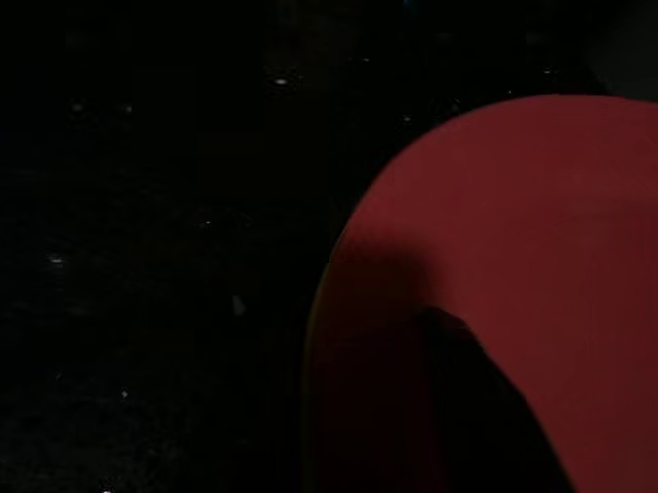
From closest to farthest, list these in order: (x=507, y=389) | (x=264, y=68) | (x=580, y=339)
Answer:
(x=507, y=389) → (x=580, y=339) → (x=264, y=68)

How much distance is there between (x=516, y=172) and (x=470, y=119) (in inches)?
0.92

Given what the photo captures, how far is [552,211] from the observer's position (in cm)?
13.7

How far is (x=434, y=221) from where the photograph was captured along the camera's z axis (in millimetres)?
118

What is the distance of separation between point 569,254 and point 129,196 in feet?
0.460

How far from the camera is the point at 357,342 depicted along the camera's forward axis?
3.66 inches

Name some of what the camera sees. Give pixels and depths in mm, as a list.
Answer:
- black speckled stone counter (155, 258): 119 mm
- round red plate (514, 258): 127 mm

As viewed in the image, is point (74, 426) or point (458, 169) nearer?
point (74, 426)

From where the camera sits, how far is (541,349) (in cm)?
11.5

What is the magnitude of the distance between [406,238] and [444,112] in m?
0.113

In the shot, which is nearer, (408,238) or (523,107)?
(408,238)

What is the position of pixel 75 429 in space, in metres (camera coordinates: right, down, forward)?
(-0.059, 0.042, 0.094)

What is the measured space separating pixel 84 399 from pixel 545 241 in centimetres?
13.7

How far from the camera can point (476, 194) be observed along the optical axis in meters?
0.127

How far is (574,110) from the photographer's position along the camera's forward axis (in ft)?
0.487

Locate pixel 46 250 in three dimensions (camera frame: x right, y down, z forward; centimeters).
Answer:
(-7.8, 0.1, 11.2)

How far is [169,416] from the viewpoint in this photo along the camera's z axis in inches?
3.97

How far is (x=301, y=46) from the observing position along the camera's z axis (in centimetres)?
19.2
